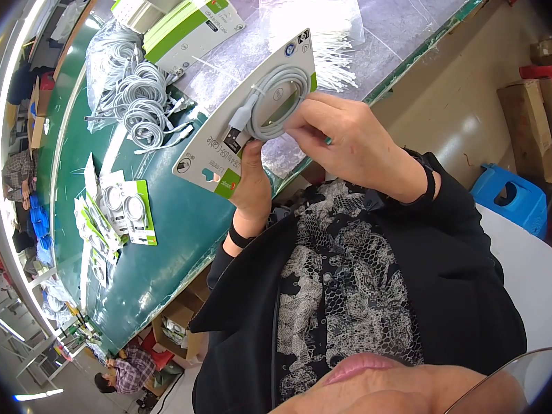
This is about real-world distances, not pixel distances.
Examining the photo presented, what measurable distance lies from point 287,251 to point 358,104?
0.211 m

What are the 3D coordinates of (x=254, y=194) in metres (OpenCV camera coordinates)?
(-0.025, -0.015, 0.247)

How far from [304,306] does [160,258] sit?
1.560ft

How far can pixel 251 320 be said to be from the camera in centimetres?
20.0

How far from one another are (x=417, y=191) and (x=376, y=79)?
23.4 cm

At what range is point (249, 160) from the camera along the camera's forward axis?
0.709 feet

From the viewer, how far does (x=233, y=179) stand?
23.1 centimetres

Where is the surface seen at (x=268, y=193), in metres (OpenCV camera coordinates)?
(-0.010, -0.017, 0.257)

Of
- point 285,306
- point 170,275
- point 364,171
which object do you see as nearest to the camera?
point 364,171

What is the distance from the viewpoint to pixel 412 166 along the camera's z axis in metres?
0.187

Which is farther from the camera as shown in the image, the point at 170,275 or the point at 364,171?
the point at 170,275

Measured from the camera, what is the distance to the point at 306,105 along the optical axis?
164mm

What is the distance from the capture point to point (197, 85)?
1.192ft

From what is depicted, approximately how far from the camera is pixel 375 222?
24.7cm

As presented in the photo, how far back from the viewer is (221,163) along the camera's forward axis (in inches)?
7.70

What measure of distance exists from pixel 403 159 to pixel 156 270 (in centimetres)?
63.9

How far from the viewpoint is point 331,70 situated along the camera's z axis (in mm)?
300

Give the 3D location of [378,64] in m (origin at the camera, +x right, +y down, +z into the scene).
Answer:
(0.184, -0.254, 0.283)

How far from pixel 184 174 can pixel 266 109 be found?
0.105 meters

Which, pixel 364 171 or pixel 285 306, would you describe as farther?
pixel 285 306

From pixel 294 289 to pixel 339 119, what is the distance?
184mm

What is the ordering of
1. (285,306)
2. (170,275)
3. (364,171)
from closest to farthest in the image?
(364,171) < (285,306) < (170,275)
